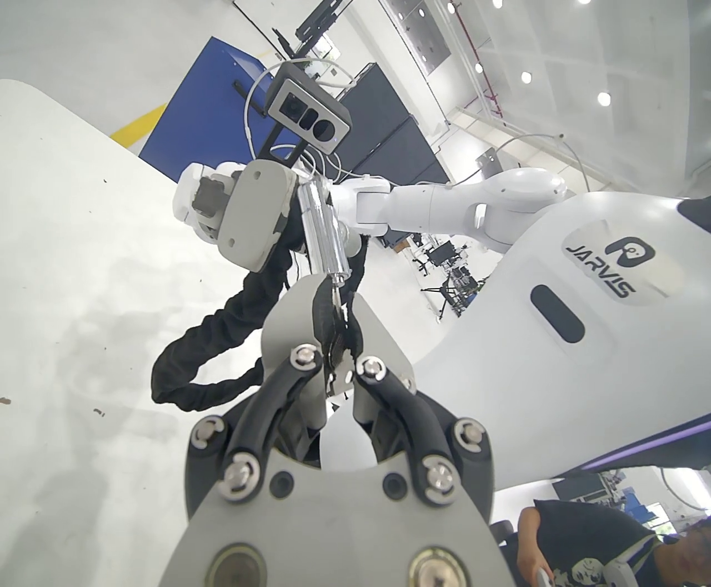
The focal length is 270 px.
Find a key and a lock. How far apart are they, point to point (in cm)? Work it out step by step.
Key: pixel (334, 292), depth ≈ 11.9 cm
Lock: pixel (322, 233), depth ≈ 12.1 cm
Gap across the image ≈ 2.8 cm
Depth gap = 12.1 − 11.9 = 0.2 cm
Distance = √(gap across the image² + depth gap²) = √(2.8² + 0.2²) = 2.8 cm
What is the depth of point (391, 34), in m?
5.06
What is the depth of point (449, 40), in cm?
521.7
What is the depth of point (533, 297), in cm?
27.9
